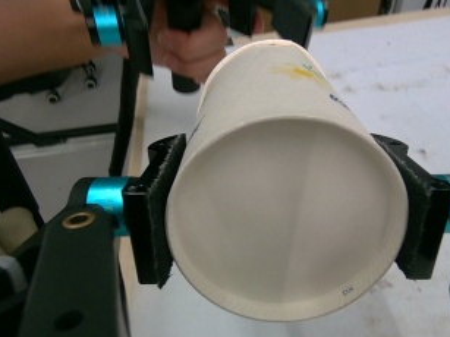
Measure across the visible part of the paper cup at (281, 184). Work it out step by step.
Real span ≈ 5.5 cm
Endpoints: (177, 264), (360, 125)
Apparent span = √((360 - 177)² + (264 - 125)²) = 230 px
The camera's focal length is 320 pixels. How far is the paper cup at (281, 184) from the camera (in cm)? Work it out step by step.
Distance from the camera = focal length × real span / apparent span = 320 × 5.5 / 230 = 7.7 cm
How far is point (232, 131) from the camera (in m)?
0.07
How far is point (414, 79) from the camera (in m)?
0.39
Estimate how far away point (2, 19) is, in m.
0.27
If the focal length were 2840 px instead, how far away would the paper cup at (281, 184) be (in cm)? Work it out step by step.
Distance from the camera = focal length × real span / apparent span = 2840 × 5.5 / 230 = 67.9 cm
